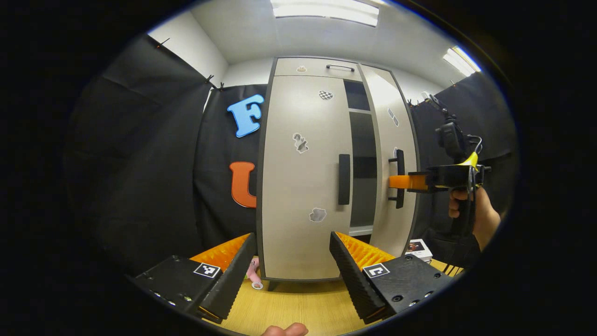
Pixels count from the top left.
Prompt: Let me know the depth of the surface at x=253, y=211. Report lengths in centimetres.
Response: 78.9cm.

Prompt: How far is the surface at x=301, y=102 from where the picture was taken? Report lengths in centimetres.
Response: 39.4cm.

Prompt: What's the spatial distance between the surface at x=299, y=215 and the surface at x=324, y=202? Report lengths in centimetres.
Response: 7.5cm.

